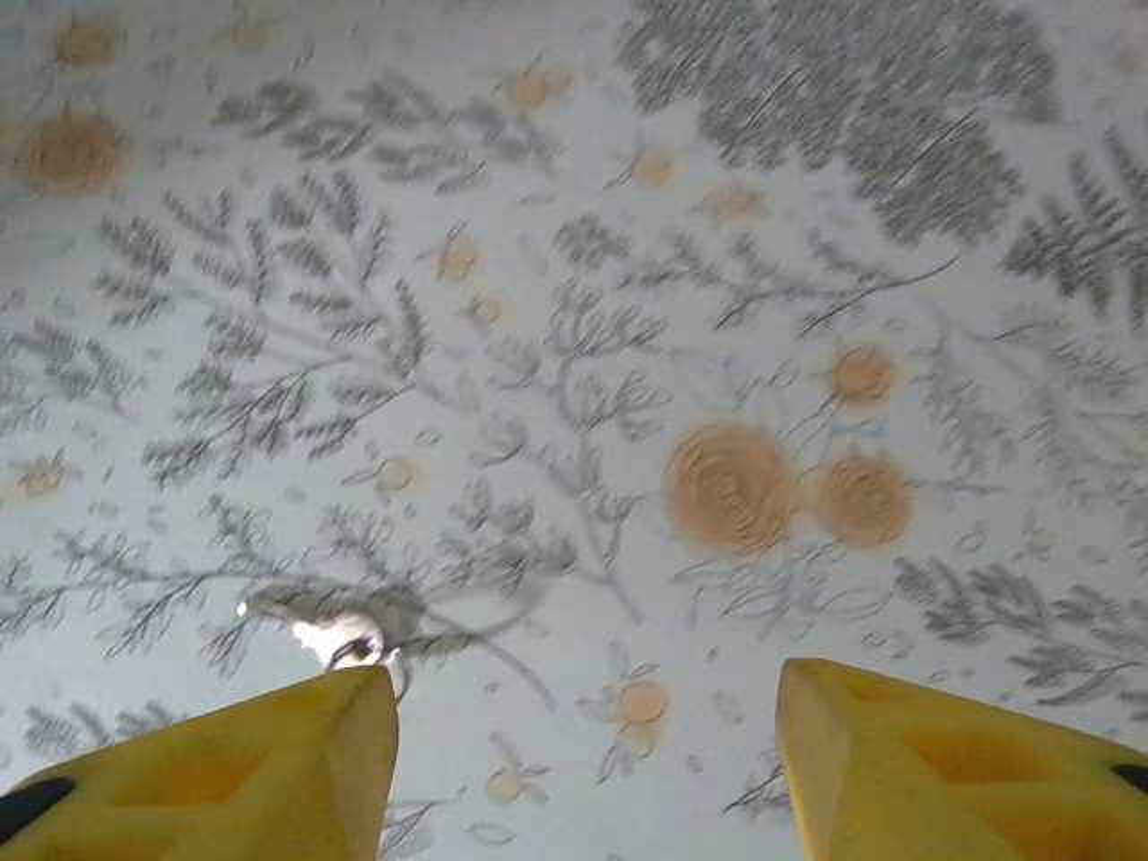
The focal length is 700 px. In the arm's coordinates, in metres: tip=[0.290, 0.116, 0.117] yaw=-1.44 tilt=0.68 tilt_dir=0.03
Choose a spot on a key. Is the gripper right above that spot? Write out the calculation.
Key: pixel (341, 632)
Spot straight below the gripper: (555, 645)
Offset right in the picture ≈ -0.058 m
Offset up in the picture ≈ 0.005 m
Picture right, in the arm's axes = (cos(yaw), sin(yaw)) = (cos(-1.44), sin(-1.44)) = (0.130, -0.991)
Picture up, in the arm's axes = (-sin(yaw), cos(yaw)) = (0.991, 0.130)
Move = offset right · picture right + offset up · picture up = -0.058 · (0.130, -0.991) + 0.005 · (0.991, 0.130) = (-0.003, 0.058) m
New position = tip + move = (0.290, 0.116) + (-0.003, 0.058) = (0.287, 0.174) m
Distance to move = √((-0.003)² + 0.058²) = 0.058 m
Lined up (within 0.02 m)? 0.058 ≥ 0.02, so no
